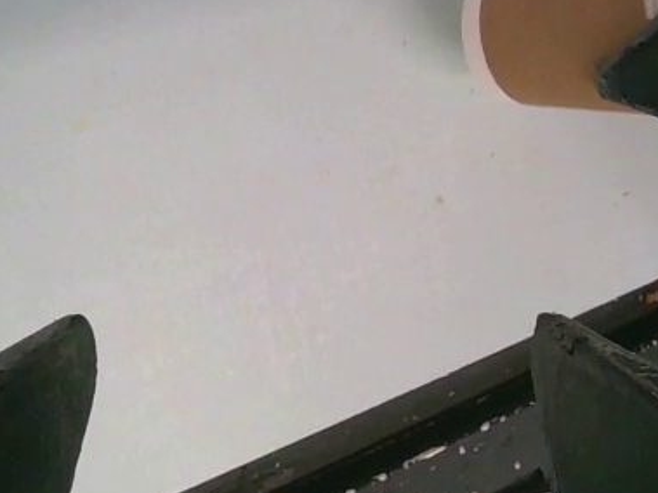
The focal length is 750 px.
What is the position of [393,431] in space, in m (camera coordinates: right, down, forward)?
(0.032, 0.092, 0.374)

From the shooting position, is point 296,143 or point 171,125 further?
point 296,143

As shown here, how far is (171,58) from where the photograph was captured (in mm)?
305

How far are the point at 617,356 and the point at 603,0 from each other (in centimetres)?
17.9

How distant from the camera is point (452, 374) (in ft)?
1.256

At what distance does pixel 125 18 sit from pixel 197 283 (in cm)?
11.3

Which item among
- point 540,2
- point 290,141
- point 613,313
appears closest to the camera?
point 540,2

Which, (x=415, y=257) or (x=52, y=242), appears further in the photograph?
(x=415, y=257)

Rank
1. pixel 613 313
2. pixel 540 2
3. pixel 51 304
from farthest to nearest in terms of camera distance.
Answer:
pixel 613 313 → pixel 51 304 → pixel 540 2

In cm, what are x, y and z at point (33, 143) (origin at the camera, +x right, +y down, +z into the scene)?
(-11.5, -4.0, 28.9)

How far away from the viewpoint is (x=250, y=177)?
0.326 meters

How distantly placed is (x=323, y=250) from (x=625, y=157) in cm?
18.4

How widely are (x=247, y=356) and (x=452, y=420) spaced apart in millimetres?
120

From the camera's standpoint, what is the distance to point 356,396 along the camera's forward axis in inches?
14.24

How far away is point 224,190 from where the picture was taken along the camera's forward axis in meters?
0.322

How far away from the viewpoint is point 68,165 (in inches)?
11.62

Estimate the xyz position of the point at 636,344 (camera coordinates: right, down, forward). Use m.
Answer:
(0.176, 0.056, 0.429)

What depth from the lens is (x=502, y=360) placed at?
1.297 feet

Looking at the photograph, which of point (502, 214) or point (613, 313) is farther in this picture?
point (613, 313)

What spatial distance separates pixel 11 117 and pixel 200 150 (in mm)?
75

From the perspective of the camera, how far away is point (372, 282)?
35.6cm

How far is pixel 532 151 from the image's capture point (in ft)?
1.255
